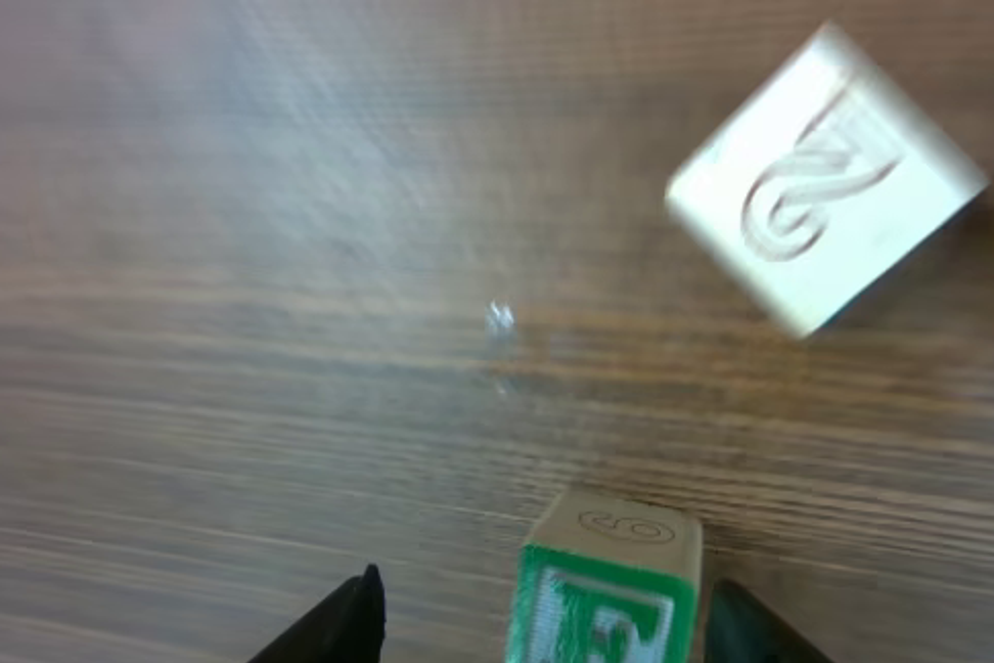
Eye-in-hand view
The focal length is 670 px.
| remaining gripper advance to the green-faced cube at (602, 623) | 0.4 inches |
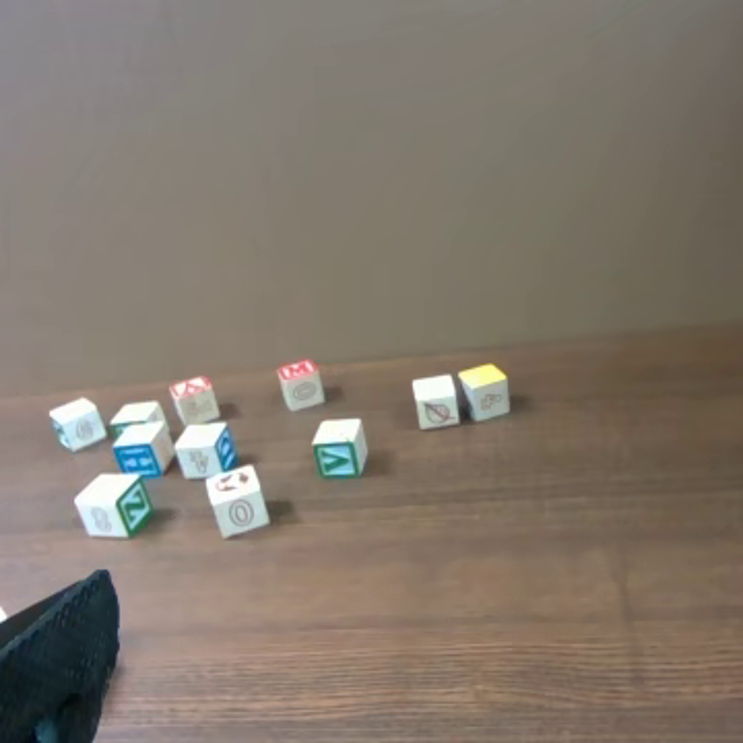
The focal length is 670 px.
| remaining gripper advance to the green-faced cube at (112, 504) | 10.8 inches |
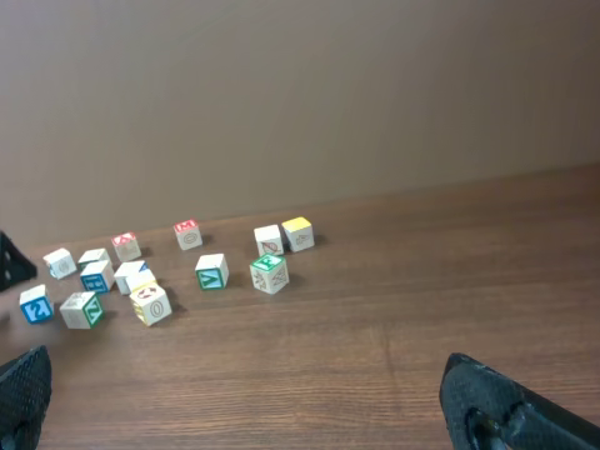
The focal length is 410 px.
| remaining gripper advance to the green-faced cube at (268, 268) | 11.9 inches |
